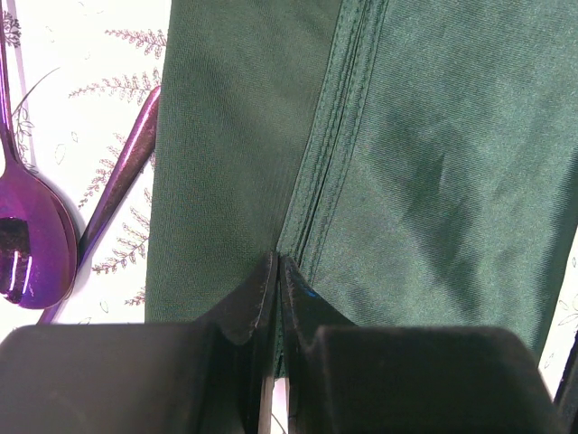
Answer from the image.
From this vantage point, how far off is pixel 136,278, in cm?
15.4 cm
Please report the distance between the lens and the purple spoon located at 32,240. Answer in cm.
13.2 cm
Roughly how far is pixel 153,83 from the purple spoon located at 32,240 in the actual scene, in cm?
7.5 cm
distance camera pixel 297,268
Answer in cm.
12.9 cm
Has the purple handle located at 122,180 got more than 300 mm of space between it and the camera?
no
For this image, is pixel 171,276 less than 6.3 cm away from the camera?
no
